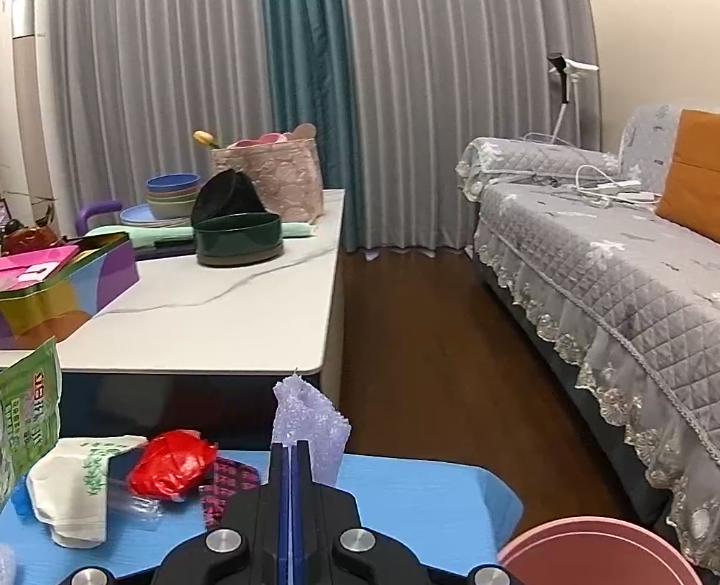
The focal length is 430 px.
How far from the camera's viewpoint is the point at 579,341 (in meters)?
0.84

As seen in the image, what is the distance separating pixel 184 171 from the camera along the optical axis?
6.795 feet

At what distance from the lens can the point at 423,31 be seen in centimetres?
186.6

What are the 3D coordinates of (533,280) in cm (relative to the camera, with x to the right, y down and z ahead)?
(47.6, -4.5, 111.3)

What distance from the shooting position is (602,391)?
2.351 ft

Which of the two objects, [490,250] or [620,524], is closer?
[620,524]

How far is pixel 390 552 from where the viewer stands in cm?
7.1

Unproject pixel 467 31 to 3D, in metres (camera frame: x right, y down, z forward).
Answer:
(0.594, -1.339, 1.870)

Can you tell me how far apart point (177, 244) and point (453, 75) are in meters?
1.78

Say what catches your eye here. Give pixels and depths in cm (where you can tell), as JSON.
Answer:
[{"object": "red crumpled bag", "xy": [172, 462], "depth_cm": 32.3}, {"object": "grey sofa", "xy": [639, 312], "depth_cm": 63.0}, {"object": "dark patterned wrapper", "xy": [229, 485]}, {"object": "purple foam fruit net", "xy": [313, 428]}, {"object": "marble coffee table", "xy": [217, 312], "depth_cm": 46.5}]

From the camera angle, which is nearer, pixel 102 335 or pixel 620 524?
pixel 620 524

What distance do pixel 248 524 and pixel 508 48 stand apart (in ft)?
7.89

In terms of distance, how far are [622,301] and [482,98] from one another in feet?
5.45

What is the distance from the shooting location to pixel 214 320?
44.7 centimetres

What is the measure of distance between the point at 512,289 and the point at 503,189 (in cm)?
41.1

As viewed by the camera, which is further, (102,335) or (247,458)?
(102,335)

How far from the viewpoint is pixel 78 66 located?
1.80m

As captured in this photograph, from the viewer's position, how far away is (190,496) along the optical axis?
32.5 cm
